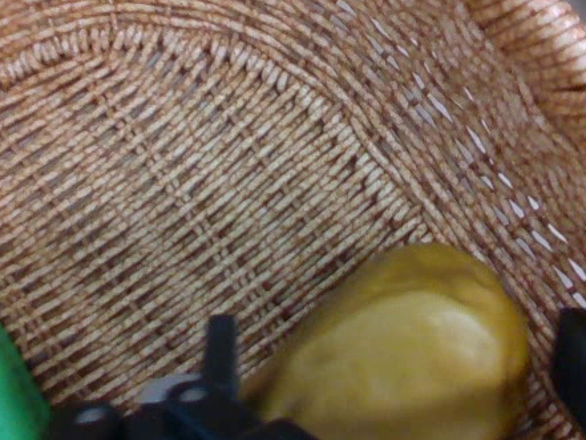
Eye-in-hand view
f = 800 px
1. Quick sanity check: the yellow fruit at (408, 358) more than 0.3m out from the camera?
No
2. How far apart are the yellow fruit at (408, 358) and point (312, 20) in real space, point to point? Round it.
0.10m
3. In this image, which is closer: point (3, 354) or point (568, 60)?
Point (568, 60)
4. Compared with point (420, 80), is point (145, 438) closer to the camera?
Yes
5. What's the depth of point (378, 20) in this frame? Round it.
0.21m
